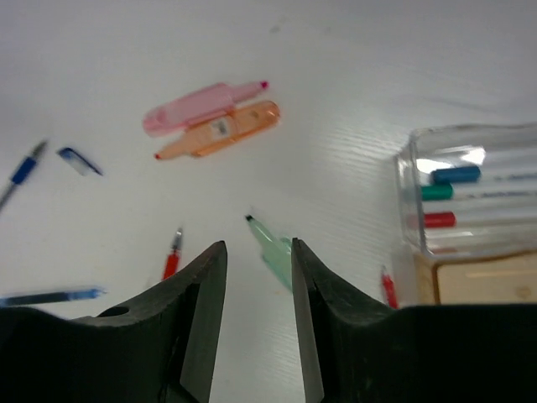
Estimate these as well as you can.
Prompt: To centre the blue cap at (465, 174) in the photo, should the blue cap at (465, 174) be slid left or right, as seen from the camera?
Response: Left.

Prompt: Laying a cloth over one half of the frame, right or left, which half leaves the blue cap at (465, 174) uncovered?
Response: Left.

